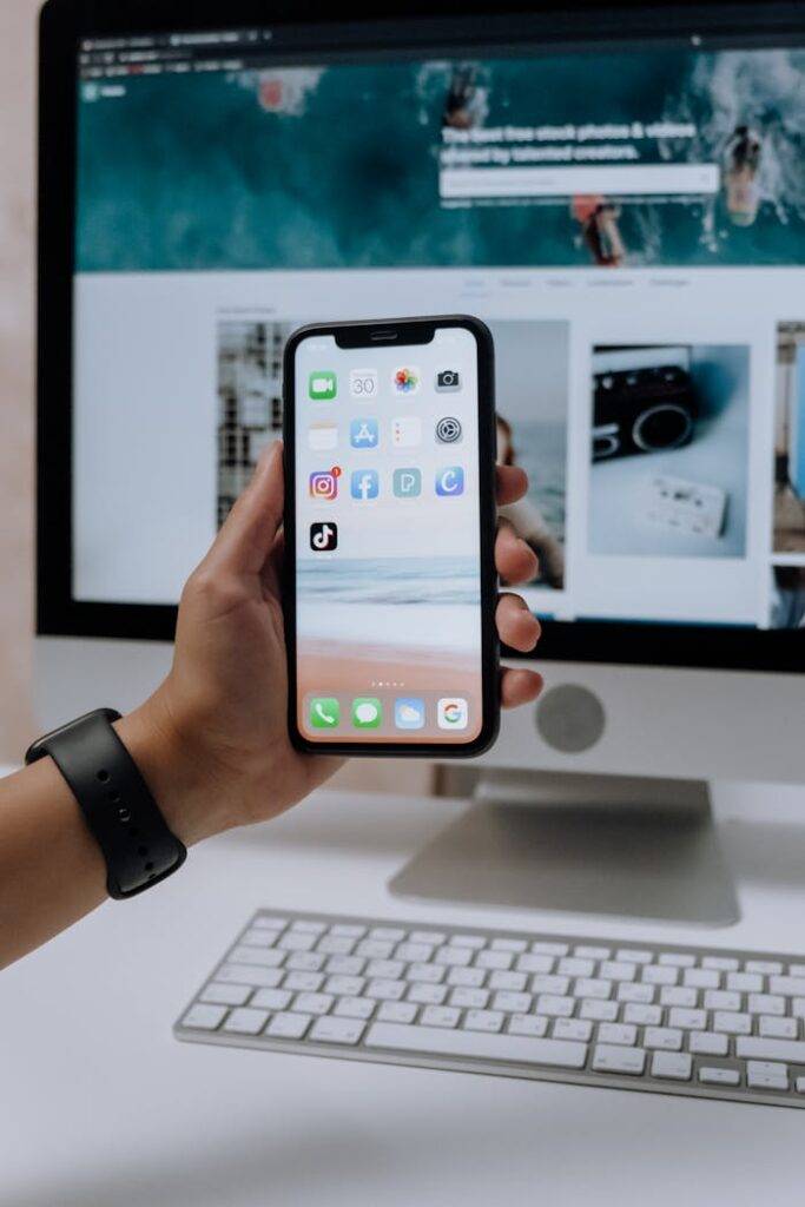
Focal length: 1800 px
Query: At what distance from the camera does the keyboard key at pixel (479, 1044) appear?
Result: 633 mm
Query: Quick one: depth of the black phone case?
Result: 669 mm
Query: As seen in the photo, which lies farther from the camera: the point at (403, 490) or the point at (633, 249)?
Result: the point at (633, 249)
